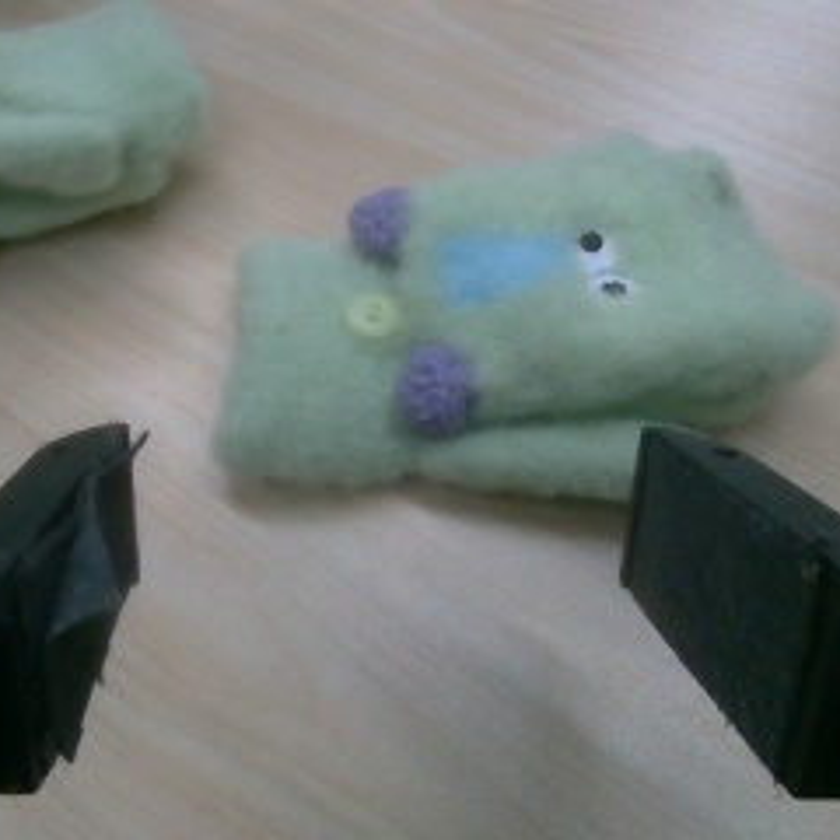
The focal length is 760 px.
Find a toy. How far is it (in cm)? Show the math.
Position in the image: (554, 306)
Edge pixels: (242, 300), (829, 328)
Apparent size = sqrt((829 - 242)^2 + (328 - 300)^2) = 588 px
Actual size: about 10.7 cm
Distance from the camera = focal length * actual size / apparent size = 760 * 10.7 / 588 = 13.8 cm
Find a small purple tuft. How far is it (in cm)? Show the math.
Position in the image: (439, 376)
Edge pixels: (427, 431), (448, 346)
Apparent size = sqrt((448 - 427)^2 + (431 - 346)^2) = 88 px
Actual size: about 1.6 cm
Distance from the camera = focal length * actual size / apparent size = 760 * 1.6 / 88 = 13.8 cm
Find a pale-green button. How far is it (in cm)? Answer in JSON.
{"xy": [369, 313], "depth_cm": 15.2}
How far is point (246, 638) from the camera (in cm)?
13.7
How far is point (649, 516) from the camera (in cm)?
9.0
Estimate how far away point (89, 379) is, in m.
0.171
